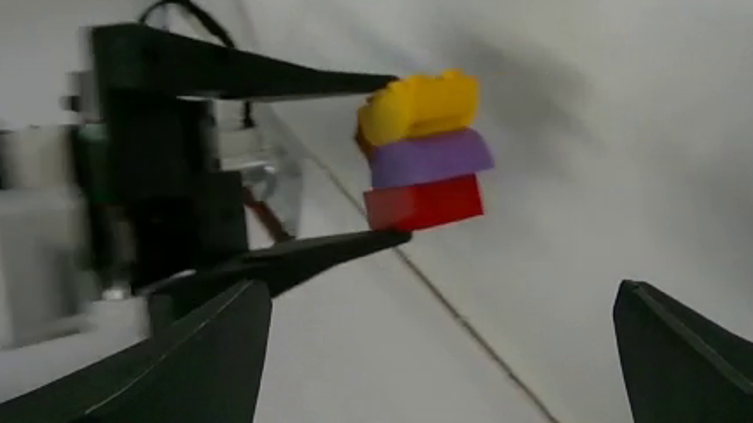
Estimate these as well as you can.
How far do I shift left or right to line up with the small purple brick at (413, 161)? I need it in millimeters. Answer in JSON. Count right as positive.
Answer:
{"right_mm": -13}
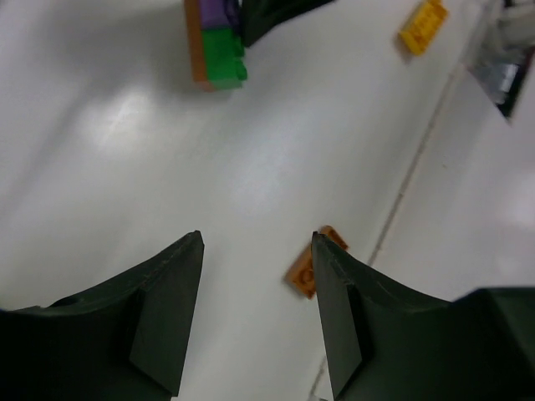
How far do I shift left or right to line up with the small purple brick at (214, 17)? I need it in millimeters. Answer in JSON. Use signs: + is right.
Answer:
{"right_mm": -28}
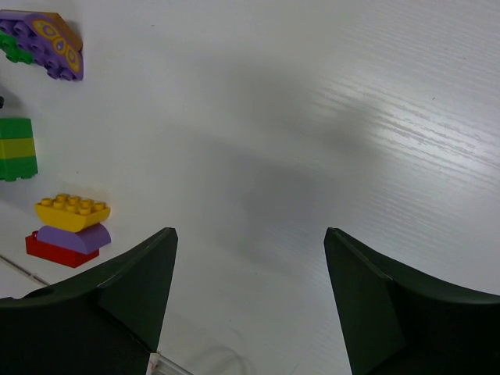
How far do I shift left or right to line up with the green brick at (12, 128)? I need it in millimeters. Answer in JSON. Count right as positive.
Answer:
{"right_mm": -234}
